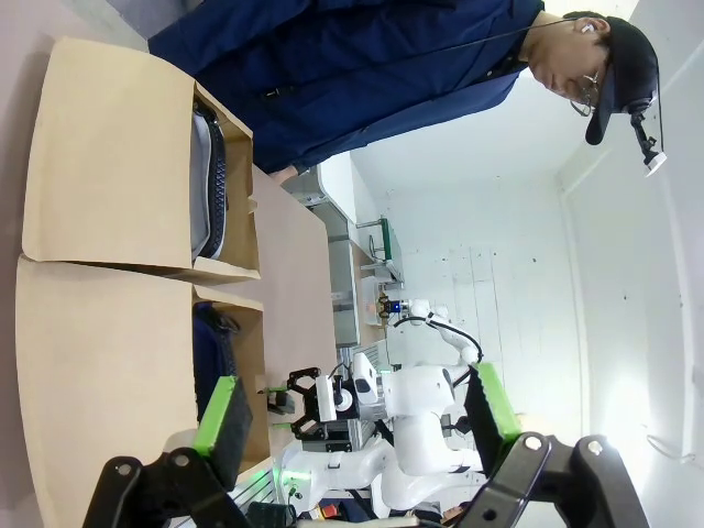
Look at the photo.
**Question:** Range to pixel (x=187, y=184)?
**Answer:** 41.0 centimeters.

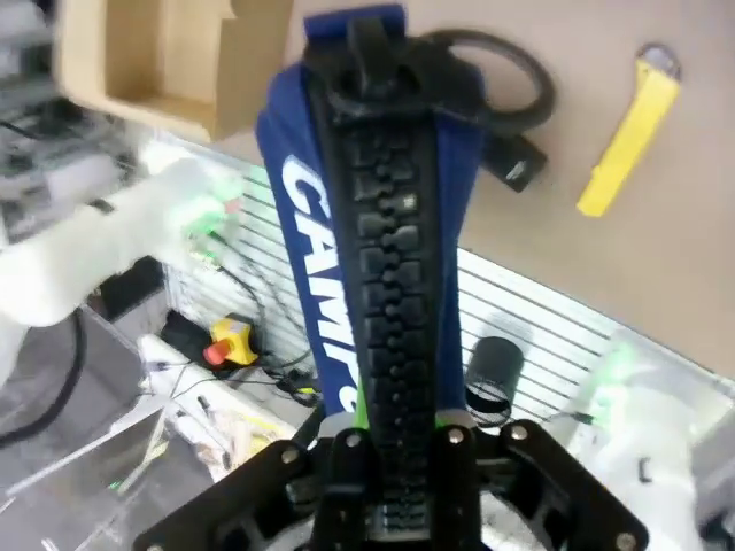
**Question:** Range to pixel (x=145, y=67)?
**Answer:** 38.2 centimeters.

